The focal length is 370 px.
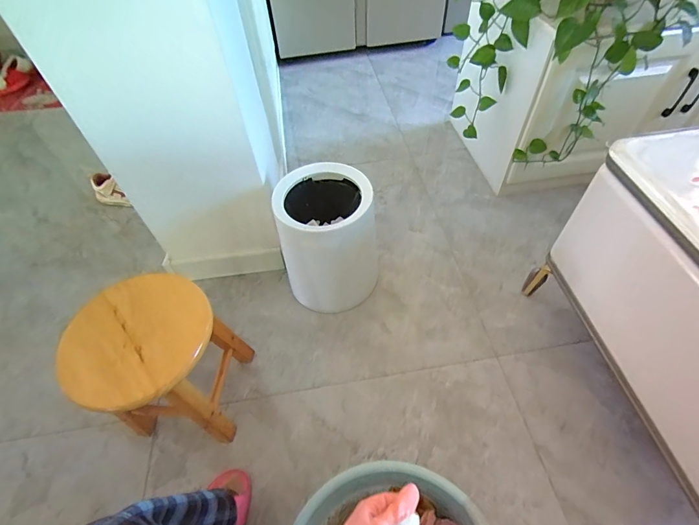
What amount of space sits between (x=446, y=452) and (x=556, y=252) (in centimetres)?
48.1

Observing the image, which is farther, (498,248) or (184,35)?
(498,248)

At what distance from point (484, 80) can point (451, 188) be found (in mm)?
329

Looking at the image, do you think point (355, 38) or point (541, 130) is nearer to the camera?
point (541, 130)

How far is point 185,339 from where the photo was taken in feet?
1.976

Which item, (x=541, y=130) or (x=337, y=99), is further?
(x=337, y=99)

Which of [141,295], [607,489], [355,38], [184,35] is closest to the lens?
[184,35]

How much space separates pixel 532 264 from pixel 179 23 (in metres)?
0.978

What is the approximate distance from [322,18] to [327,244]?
1463 mm

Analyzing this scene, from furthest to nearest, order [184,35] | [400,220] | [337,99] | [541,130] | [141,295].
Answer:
[337,99] > [400,220] > [541,130] > [141,295] > [184,35]

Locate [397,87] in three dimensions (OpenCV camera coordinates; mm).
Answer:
(213, -783, 1638)

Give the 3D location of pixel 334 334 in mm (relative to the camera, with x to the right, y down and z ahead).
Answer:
(-39, 182, 931)

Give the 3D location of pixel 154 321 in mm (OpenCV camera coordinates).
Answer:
(-324, 98, 609)

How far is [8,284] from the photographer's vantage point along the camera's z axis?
3.531ft

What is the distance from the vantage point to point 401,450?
757mm

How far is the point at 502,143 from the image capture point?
3.678 ft

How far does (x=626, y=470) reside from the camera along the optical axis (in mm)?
716

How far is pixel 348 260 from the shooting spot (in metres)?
0.819

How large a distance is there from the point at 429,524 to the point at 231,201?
79.4 centimetres

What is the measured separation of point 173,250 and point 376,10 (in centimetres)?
148.0

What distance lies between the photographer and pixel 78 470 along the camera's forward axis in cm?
77.4

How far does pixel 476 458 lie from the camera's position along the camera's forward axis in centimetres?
74.0

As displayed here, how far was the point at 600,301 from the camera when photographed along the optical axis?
0.704m
